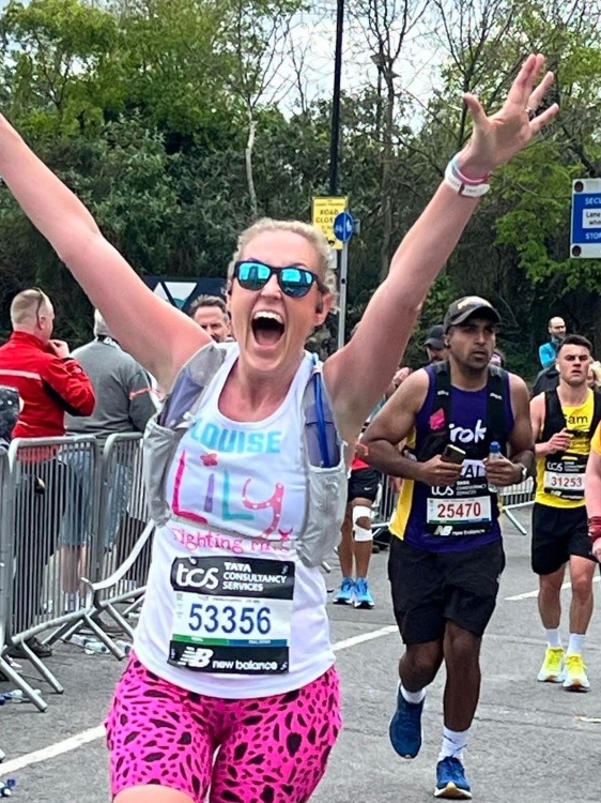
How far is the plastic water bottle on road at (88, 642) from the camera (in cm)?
968.0
